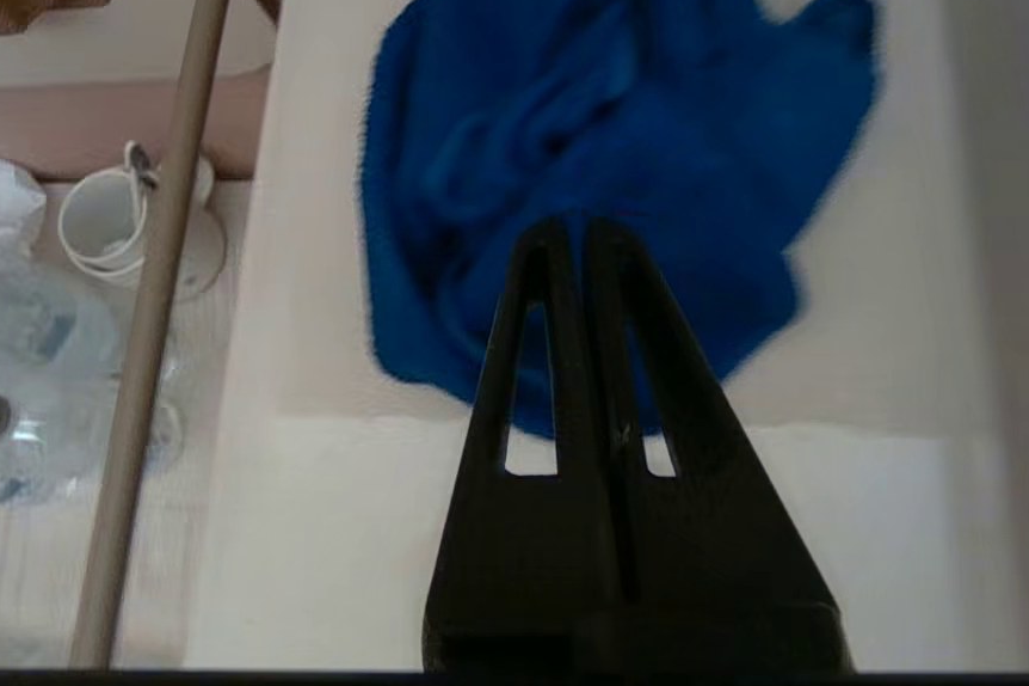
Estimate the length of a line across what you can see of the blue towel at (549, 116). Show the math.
Actual span: about 13.2 cm
Opposite edges: (379, 54), (811, 211)
Span in pixels = sqrt((811 - 379)^2 + (211 - 54)^2) = 460 px
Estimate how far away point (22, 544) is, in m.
0.647
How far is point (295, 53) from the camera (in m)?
0.272
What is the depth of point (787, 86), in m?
0.204
